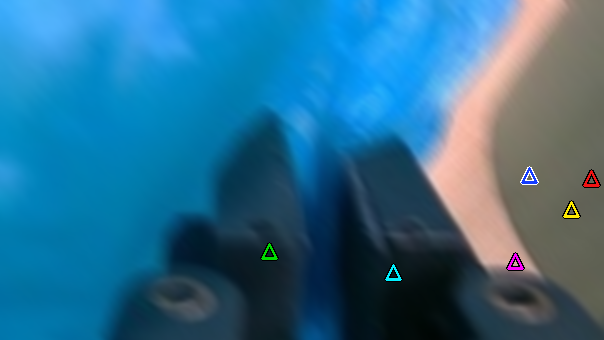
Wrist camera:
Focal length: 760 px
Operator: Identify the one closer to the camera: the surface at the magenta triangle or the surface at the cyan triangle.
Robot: the surface at the cyan triangle
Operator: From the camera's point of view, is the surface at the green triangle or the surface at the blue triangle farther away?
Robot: the surface at the blue triangle
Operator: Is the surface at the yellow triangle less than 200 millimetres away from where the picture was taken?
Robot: no
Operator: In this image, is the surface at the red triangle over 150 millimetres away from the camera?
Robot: yes
